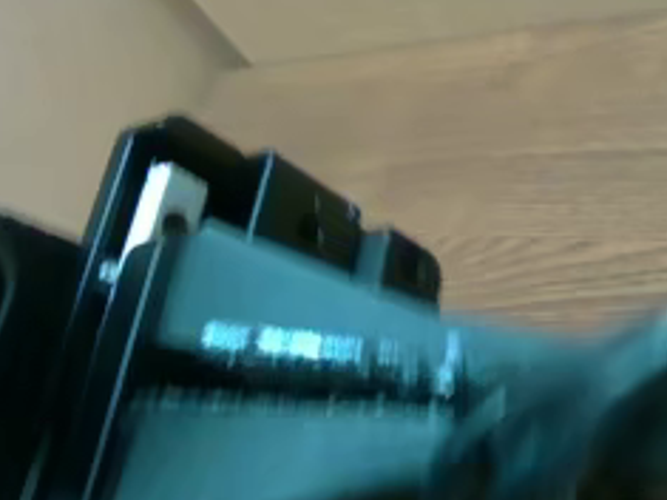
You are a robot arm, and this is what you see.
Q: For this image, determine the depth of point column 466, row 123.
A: 0.887 m
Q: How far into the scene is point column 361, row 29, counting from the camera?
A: 1.072 m
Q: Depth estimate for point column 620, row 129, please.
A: 0.752 m
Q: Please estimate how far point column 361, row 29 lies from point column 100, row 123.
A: 0.346 m
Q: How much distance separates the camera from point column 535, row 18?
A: 0.910 m
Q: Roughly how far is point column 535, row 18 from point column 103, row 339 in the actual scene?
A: 0.832 m
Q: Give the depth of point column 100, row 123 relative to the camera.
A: 1.179 m
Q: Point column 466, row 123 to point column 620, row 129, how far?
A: 0.176 m
